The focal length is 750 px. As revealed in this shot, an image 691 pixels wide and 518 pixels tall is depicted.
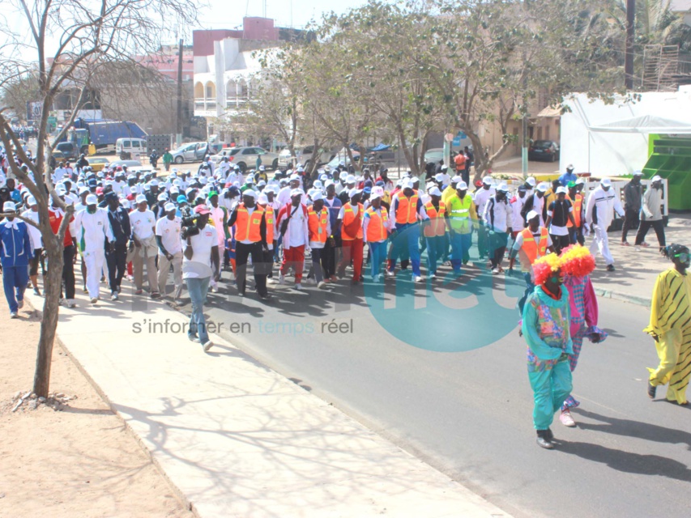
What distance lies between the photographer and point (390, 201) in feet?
52.1

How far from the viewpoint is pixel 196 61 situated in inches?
2505

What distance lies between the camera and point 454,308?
11.7 metres

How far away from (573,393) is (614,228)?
42.9 ft

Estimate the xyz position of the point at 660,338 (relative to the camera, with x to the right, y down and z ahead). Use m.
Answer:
(3.10, 0.78, 7.38)

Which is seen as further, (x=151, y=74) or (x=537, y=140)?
(x=537, y=140)

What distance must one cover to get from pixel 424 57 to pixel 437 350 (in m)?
9.34

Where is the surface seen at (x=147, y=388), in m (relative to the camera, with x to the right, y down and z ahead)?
(-2.11, 1.38, 7.99)

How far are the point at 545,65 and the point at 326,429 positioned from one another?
43.0 ft

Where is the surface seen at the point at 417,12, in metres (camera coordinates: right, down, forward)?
(1.71, -5.85, 17.84)

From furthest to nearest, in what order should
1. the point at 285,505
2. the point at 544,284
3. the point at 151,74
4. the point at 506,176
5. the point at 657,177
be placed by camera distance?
the point at 506,176 → the point at 657,177 → the point at 151,74 → the point at 544,284 → the point at 285,505

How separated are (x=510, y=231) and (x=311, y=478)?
984 cm

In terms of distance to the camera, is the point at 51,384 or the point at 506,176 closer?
the point at 51,384

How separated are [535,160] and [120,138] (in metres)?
29.0

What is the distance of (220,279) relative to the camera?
14.3 m

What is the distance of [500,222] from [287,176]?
1034 cm

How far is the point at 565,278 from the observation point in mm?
6760

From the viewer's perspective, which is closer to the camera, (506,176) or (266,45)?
(506,176)

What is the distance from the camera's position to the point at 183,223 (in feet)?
33.4

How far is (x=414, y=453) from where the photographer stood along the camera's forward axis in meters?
6.46

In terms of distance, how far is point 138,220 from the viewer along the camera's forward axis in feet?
40.9

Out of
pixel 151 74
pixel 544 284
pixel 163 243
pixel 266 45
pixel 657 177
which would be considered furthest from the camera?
pixel 266 45

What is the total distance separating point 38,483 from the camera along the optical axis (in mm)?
5809
